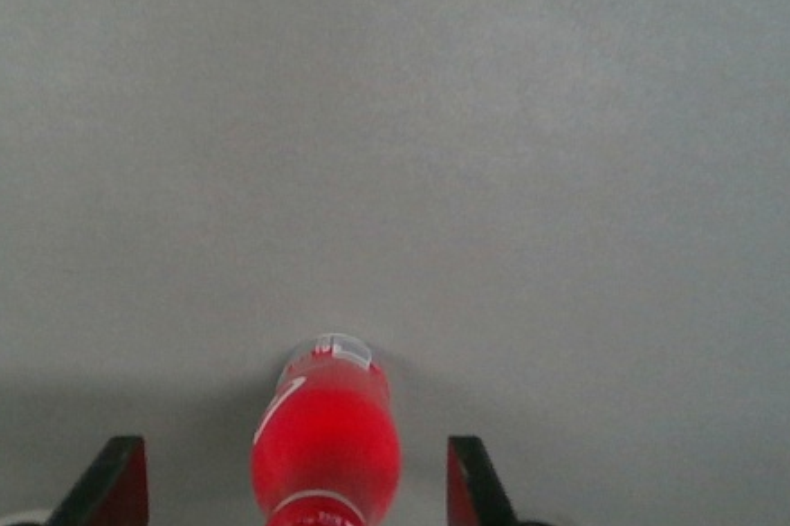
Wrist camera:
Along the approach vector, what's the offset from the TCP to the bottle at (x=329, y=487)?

1.2 in

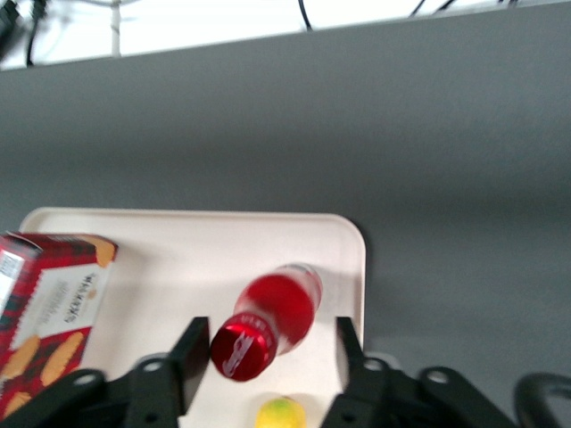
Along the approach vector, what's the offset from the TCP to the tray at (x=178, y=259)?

7.8 in

